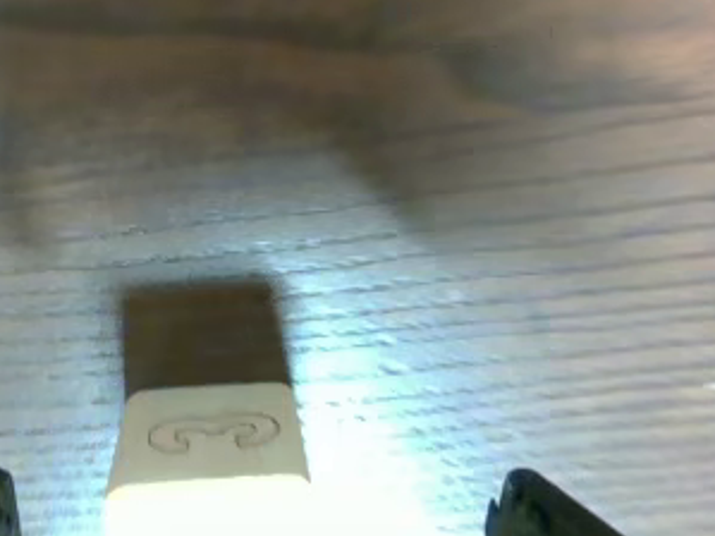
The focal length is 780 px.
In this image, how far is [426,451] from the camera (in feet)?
0.479

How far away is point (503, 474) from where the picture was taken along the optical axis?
0.493ft

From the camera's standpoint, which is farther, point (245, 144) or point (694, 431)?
point (694, 431)

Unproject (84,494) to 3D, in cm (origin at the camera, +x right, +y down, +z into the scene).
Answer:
(-5.0, 4.1, 13.7)

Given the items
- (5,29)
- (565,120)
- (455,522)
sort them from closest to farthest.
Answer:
(5,29) < (565,120) < (455,522)

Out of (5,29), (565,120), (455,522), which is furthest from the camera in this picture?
(455,522)

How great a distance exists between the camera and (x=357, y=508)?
0.147m

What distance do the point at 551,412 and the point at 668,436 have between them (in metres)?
0.024

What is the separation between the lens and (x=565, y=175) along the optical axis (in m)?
0.135

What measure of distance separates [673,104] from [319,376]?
0.074 meters

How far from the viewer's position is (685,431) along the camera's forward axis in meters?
0.154

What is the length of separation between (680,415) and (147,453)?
98mm

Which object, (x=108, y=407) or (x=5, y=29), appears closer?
(x=5, y=29)

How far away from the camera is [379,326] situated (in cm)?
13.7

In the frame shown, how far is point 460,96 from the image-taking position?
0.127 meters

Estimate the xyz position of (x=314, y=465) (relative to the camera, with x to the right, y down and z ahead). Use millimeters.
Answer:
(-8, 36, 143)

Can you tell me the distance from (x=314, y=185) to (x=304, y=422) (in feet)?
0.142

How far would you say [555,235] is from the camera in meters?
0.138

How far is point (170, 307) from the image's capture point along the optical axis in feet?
0.425

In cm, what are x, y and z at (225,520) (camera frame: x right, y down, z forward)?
(-1.9, 3.5, 10.9)

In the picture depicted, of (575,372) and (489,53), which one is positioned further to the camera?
(575,372)

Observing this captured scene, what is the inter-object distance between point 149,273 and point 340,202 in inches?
1.34

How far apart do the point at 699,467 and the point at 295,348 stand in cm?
8.1
